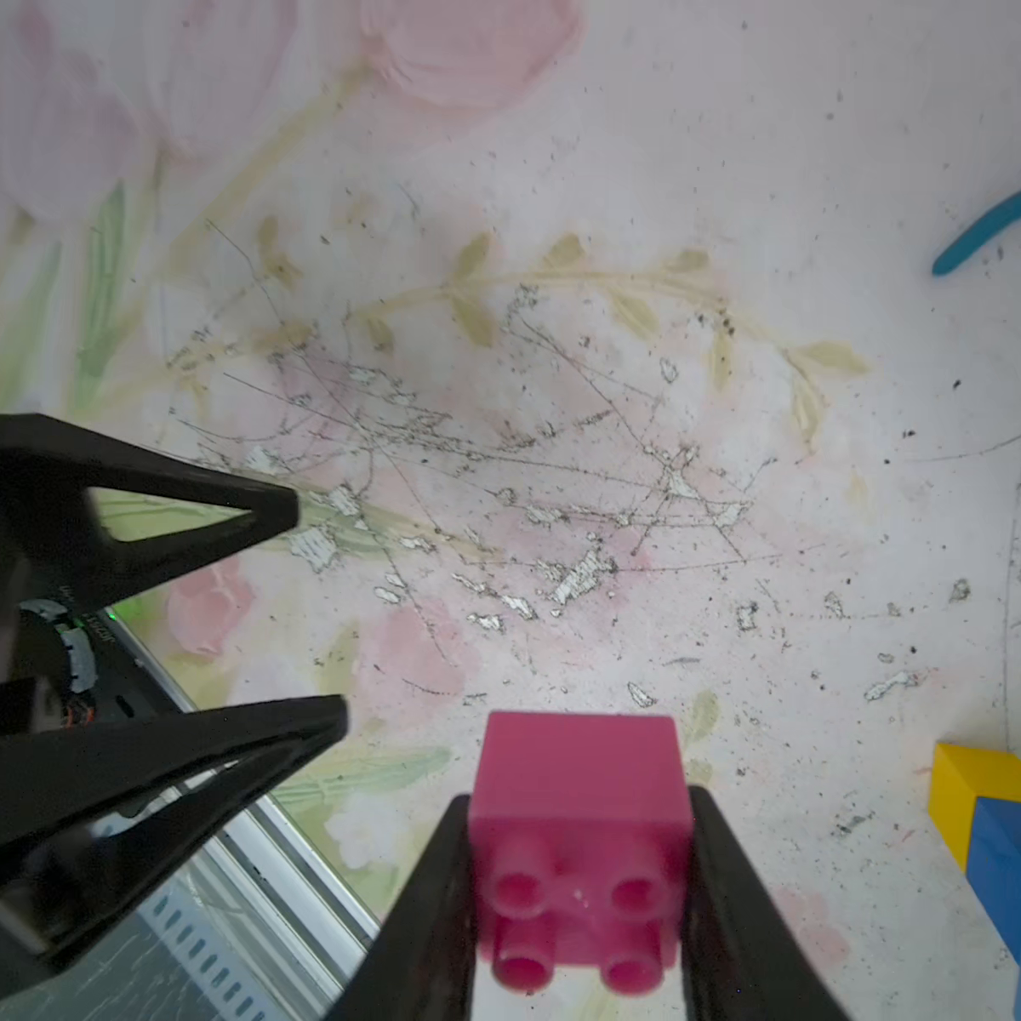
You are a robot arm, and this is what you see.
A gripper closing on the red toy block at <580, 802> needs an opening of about 3.0 centimetres.
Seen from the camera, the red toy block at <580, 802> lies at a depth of 8.0 centimetres.
